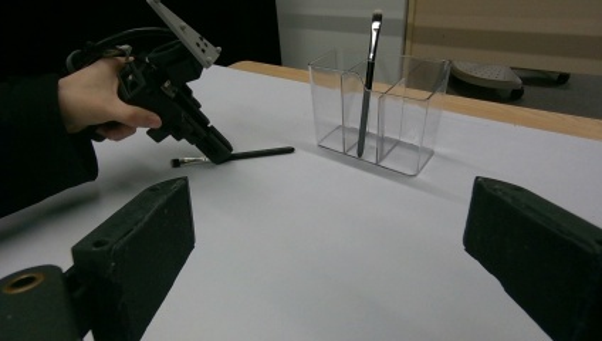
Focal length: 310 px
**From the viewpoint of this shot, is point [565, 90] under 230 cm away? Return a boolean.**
True

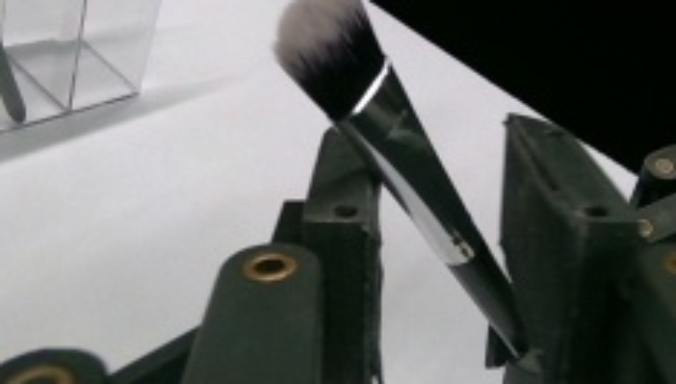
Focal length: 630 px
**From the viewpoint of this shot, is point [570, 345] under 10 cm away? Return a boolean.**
True

